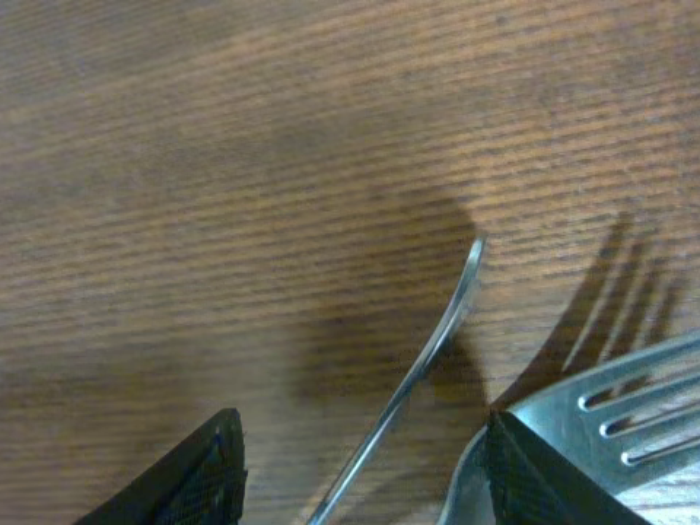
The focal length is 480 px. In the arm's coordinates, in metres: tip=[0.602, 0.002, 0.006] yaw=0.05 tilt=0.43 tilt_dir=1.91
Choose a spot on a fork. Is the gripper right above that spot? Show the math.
Fork: pixel (586, 429)
Spot straight below the gripper: (365, 417)
Offset right in the image ≈ 0.046 m
Offset up in the image ≈ 0.001 m
Image right, in the arm's axes = (cos(yaw), sin(yaw)) = (cos(0.05), sin(0.05)) = (0.999, 0.050)
Image up, in the arm's axes = (-sin(yaw), cos(yaw)) = (-0.050, 0.999)
Move = offset right × image right + offset up × image up = 0.046 × (0.999, 0.050) + 0.001 × (-0.050, 0.999) = (0.046, 0.003) m
Goal = tip + move = (0.602, 0.002) + (0.046, 0.003) = (0.648, 0.005) m
Length of the move = √(0.046² + 0.003²) = 0.046 m
Lined up (within 0.02 m)? 0.046 ≥ 0.02, so no
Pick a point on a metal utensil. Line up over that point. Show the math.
Metal utensil: pixel (460, 301)
Spot straight below the gripper: (365, 417)
Offset right in the image ≈ 0.020 m
Offset up in the image ≈ 0.027 m
Image right, in the arm's axes = (cos(yaw), sin(yaw)) = (cos(0.05), sin(0.05)) = (0.999, 0.050)
Image up, in the arm's axes = (-sin(yaw), cos(yaw)) = (-0.050, 0.999)
Move = offset right × image right + offset up × image up = 0.020 × (0.999, 0.050) + 0.027 × (-0.050, 0.999) = (0.019, 0.028) m
Goal = tip + move = (0.602, 0.002) + (0.019, 0.028) = (0.621, 0.030) m
Length of the move = √(0.019² + 0.028²) = 0.034 m
Already lined up (within 0.02 m)? 0.034 ≥ 0.02, so no
